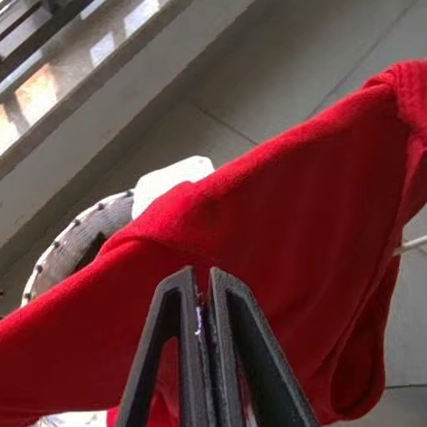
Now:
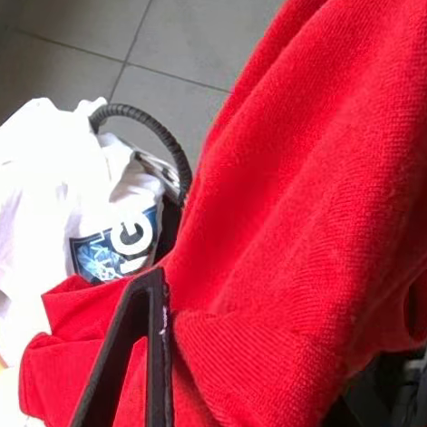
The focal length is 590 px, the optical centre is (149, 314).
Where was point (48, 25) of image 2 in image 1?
[219, 105]
